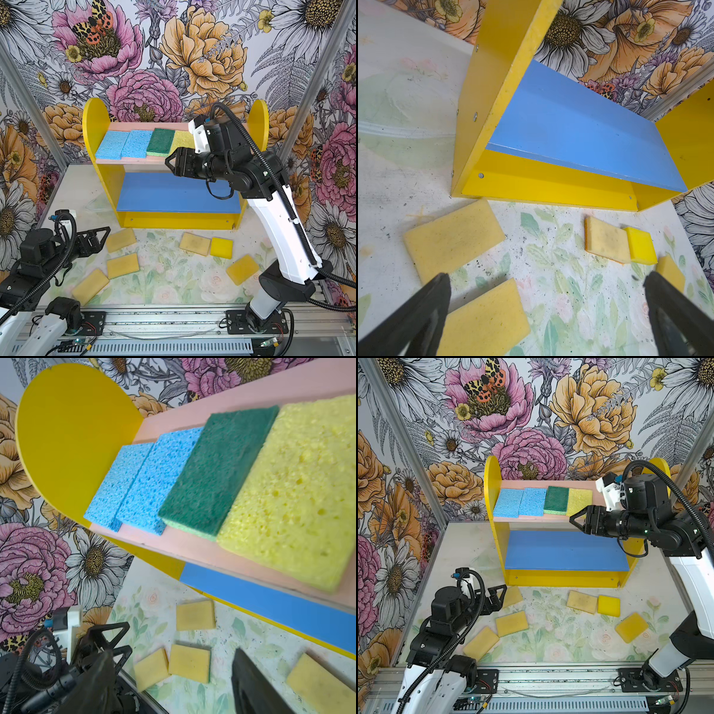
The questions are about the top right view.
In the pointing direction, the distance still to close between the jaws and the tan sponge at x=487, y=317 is 8.7 cm.
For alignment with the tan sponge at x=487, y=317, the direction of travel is left.
